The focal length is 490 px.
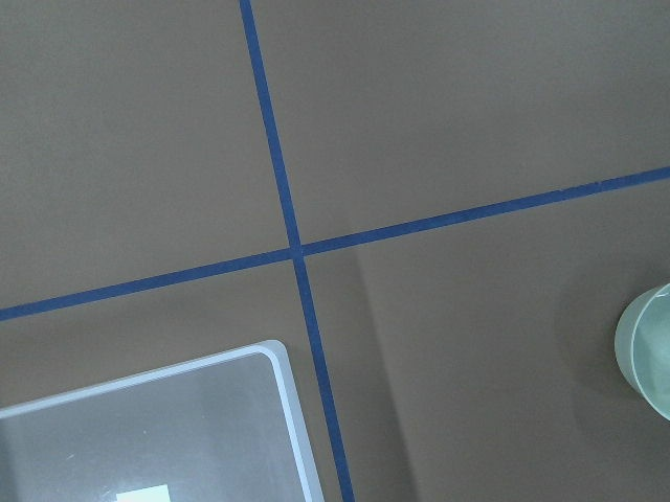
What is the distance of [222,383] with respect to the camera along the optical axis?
413mm

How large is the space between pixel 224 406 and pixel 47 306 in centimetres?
17.6

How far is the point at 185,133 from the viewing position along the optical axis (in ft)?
1.386

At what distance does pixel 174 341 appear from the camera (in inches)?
16.40

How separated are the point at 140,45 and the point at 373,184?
23.7 centimetres

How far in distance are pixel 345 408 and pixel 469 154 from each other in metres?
0.241

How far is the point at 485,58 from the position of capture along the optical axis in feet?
1.376

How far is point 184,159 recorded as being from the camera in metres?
0.422

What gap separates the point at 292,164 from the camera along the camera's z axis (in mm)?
420

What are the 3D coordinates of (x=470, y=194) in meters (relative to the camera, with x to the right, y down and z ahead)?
(0.115, -0.051, 0.416)

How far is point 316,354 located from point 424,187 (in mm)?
169

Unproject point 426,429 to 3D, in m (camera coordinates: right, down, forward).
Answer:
(0.077, 0.148, 0.410)

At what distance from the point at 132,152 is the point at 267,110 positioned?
123mm

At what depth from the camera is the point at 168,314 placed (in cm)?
41.7

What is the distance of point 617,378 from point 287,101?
0.366 m

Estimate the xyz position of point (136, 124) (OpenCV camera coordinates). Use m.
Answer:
(-0.173, -0.112, 0.424)

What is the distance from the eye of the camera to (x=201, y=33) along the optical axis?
1.395 ft

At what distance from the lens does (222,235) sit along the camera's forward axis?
41.9cm
